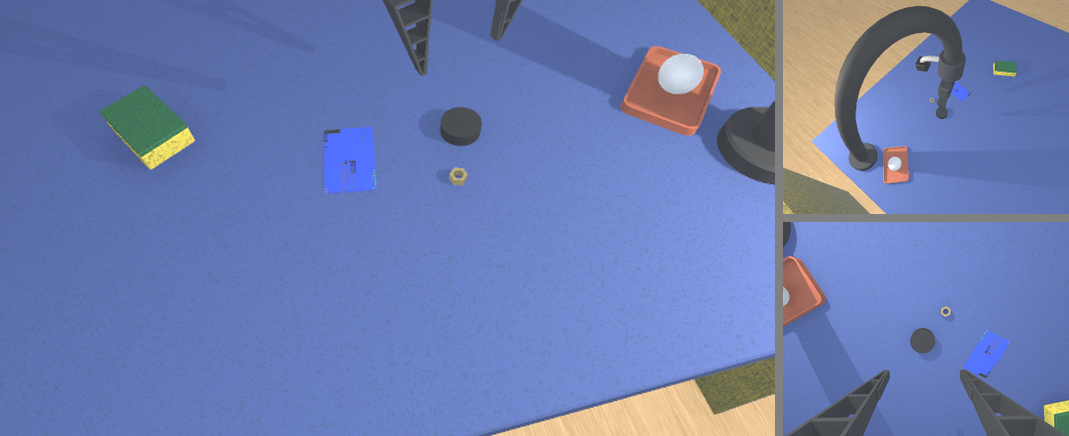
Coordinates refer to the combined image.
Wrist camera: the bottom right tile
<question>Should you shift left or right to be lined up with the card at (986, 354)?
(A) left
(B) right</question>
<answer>B</answer>
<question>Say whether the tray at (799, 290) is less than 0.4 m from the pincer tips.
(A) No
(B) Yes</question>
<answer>B</answer>
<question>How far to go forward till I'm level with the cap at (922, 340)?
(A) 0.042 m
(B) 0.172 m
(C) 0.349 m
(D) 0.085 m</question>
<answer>D</answer>
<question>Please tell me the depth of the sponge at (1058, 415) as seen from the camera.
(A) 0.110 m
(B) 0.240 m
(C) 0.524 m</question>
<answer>B</answer>
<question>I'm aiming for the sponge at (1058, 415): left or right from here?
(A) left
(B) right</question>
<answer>B</answer>
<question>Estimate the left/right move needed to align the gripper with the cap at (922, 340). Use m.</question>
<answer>left 0.004 m</answer>
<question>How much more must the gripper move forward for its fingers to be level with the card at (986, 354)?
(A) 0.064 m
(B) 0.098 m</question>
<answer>B</answer>
